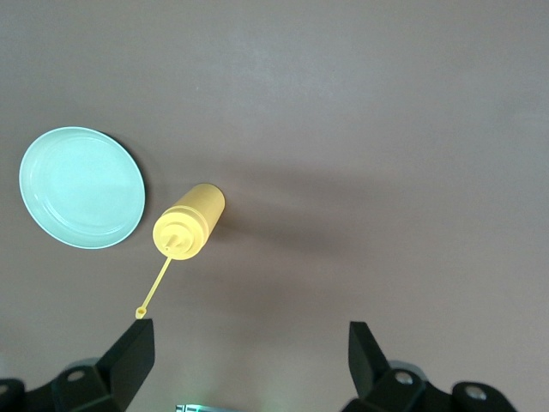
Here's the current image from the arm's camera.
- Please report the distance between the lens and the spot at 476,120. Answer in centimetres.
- 51.7 centimetres or so.
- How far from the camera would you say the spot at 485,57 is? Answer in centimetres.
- Depth: 49.2 centimetres.
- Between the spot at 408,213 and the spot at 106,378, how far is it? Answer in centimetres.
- Roughly 52.8 centimetres in a straight line.
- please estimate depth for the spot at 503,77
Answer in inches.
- About 19.7 inches.
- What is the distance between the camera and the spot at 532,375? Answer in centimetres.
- I'd say 64.6 centimetres.
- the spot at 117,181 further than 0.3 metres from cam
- Yes.
